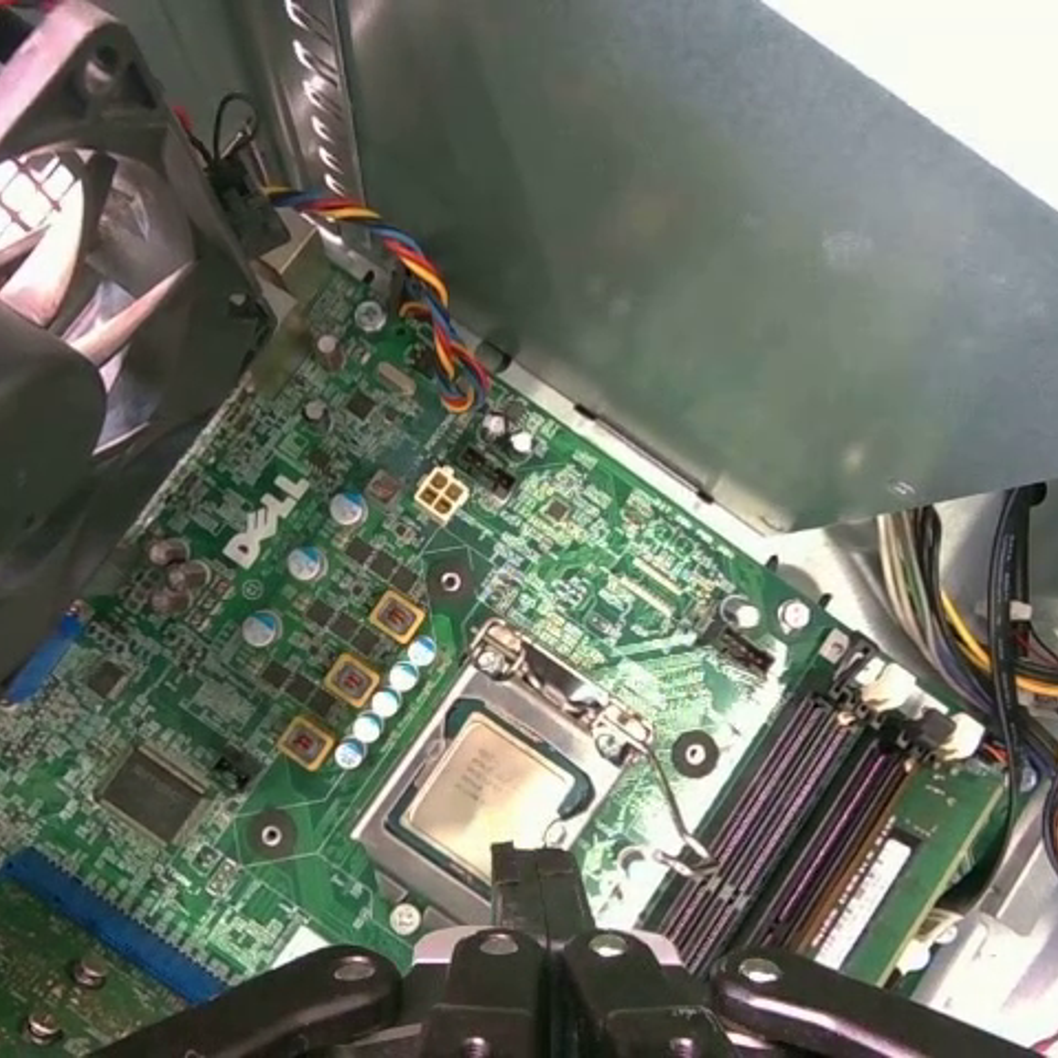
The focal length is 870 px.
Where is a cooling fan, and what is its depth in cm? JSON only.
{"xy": [27, 309], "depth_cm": 11.9}
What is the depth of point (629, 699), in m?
0.219
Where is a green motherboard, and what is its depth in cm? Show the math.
Pixel: (276, 651)
Endpoints: (177, 991), (586, 438)
Size in pixels = sqrt((586 - 177)**2 + (991 - 438)**2) = 688 px
Physical size ~ 16.3 cm
Depth = focal length * physical size / size in pixels = 870 * 16.3 / 688 = 20.6 cm
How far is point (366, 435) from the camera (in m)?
0.220
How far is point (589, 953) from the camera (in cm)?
10.9
